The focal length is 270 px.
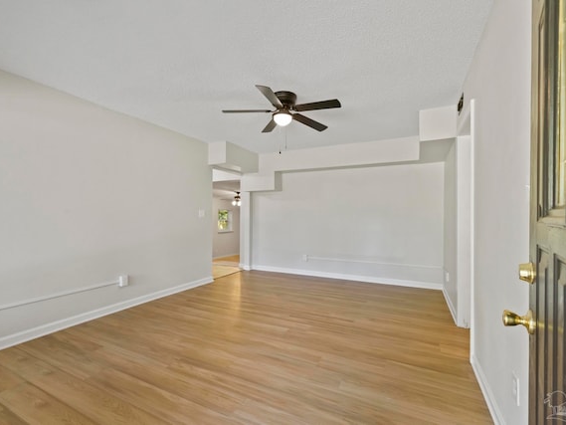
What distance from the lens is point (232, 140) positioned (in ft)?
14.8

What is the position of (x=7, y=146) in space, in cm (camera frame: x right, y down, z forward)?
(-249, -59, 238)

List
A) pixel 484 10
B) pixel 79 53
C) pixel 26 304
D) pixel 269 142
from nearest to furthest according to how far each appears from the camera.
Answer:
1. pixel 484 10
2. pixel 79 53
3. pixel 26 304
4. pixel 269 142

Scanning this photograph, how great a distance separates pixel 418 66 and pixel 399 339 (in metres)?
2.48

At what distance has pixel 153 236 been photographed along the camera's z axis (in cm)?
375

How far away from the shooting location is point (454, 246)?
3.10 metres

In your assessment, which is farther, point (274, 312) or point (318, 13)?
point (274, 312)

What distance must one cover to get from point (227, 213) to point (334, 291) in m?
6.21

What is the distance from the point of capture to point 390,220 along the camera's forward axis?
4680 mm

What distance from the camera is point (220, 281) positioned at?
191 inches

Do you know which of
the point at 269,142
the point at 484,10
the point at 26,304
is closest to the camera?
the point at 484,10

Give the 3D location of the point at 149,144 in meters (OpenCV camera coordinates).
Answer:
(-1.85, -0.94, 3.67)

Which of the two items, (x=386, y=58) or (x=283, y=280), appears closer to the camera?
(x=386, y=58)

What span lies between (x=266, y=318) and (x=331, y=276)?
2.36m

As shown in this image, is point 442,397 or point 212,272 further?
point 212,272

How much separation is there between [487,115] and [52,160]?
12.5 feet

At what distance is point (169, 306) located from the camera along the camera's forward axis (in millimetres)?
3492

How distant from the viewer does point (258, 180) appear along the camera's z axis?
552 centimetres

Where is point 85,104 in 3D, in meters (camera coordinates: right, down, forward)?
(-2.22, -1.21, 2.96)

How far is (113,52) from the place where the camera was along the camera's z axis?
2096 mm

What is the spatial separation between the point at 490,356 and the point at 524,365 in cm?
63

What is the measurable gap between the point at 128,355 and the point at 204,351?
2.05 feet

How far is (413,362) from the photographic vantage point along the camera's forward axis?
2.15 metres
